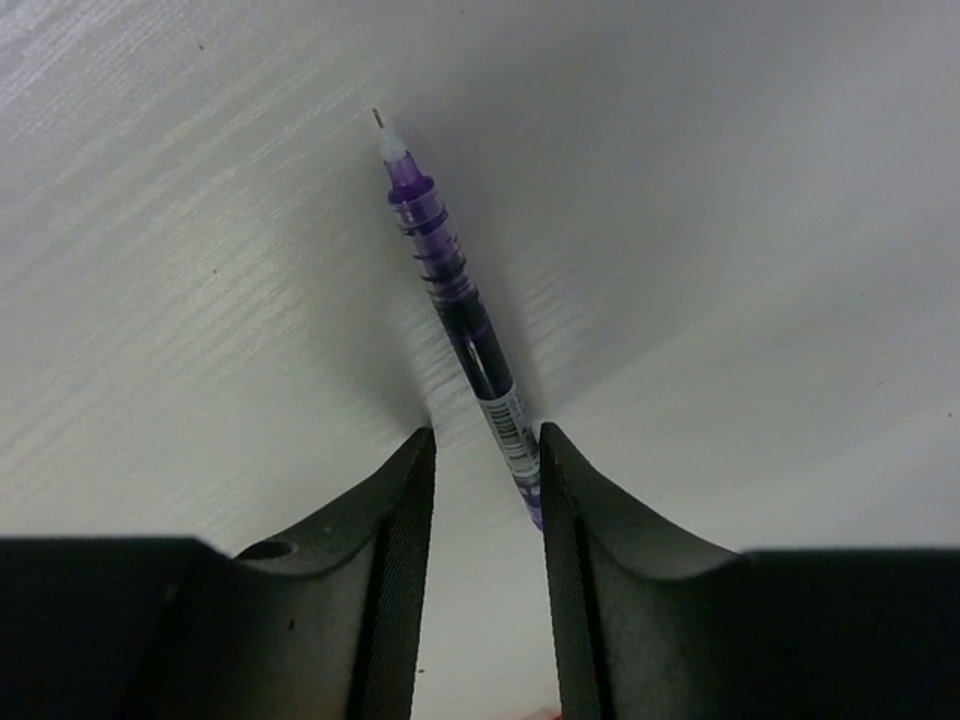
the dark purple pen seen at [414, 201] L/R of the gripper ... left
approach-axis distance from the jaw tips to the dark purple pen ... 0.3 inches
